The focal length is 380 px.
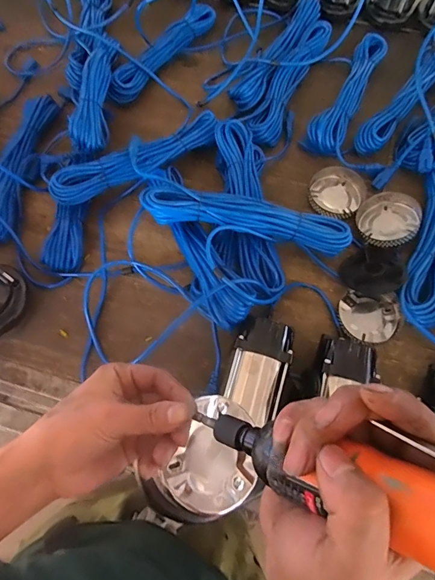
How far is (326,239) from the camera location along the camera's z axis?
0.66m

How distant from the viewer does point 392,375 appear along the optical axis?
2.121 ft

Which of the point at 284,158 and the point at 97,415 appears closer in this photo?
the point at 97,415

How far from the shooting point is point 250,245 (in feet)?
2.23

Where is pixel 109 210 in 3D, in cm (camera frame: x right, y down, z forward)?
(-21.4, -15.7, 75.6)

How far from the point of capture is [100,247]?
0.72m

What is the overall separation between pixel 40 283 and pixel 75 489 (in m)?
0.51

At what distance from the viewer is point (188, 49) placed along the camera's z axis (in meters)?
0.93

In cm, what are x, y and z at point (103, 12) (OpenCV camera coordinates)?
(-29.0, -70.8, 97.8)

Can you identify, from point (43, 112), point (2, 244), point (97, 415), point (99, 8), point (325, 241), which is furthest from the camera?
point (99, 8)

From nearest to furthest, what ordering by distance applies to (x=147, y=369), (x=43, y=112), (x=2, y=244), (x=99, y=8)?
(x=147, y=369) < (x=2, y=244) < (x=43, y=112) < (x=99, y=8)

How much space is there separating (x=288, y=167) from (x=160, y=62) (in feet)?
1.37

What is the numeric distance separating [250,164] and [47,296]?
0.45 m

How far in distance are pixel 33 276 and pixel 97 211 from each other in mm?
171

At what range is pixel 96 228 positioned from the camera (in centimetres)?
74.4

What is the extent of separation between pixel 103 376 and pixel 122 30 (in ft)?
3.54

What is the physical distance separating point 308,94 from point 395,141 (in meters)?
0.26

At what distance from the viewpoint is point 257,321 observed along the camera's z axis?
0.59 metres

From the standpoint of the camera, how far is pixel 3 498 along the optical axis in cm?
27.2

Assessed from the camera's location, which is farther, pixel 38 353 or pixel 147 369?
pixel 38 353

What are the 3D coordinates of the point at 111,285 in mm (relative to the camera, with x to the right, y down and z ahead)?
(-194, -8, 701)

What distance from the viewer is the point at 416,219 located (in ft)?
2.24

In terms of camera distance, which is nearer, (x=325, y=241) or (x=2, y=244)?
(x=325, y=241)
